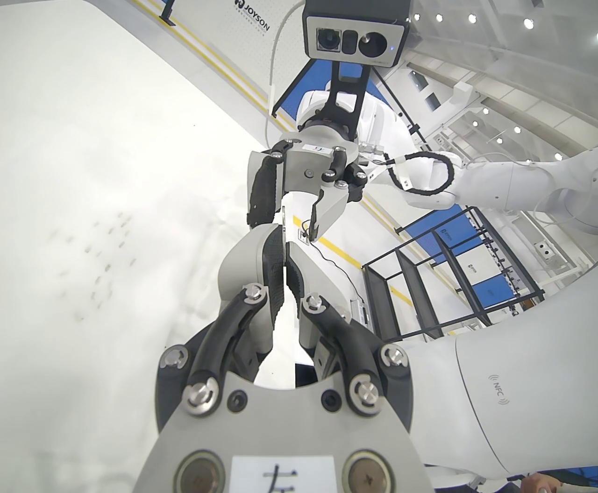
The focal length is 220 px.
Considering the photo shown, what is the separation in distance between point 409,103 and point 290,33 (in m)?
4.326

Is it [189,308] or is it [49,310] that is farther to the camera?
[189,308]

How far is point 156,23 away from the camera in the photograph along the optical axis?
6.432ft

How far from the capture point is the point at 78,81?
27.9cm

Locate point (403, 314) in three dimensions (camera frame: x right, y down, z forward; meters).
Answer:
(1.360, 0.814, 2.652)

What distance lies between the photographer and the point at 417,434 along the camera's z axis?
320 mm

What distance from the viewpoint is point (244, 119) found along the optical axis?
2.220 m

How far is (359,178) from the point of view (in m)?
0.190

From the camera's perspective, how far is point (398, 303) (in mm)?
2755

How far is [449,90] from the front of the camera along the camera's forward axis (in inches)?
184.90

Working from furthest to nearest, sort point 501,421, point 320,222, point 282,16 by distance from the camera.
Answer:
point 282,16, point 501,421, point 320,222

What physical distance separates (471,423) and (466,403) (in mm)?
26

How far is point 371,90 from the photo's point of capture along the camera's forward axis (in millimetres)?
2494

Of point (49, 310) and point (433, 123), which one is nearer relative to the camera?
point (49, 310)

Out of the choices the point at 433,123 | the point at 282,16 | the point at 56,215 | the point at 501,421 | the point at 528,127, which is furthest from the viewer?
the point at 433,123

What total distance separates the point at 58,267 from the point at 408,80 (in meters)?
6.919

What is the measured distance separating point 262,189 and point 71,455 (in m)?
0.236

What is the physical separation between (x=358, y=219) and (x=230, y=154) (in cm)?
299.8

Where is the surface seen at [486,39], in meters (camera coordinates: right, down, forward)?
(3.511, -3.726, 3.494)

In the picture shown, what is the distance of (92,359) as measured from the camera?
17.1 centimetres

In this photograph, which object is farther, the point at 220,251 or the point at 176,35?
the point at 176,35

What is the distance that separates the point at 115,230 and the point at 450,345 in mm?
526

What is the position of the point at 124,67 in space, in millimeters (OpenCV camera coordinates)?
(-291, -313, 360)
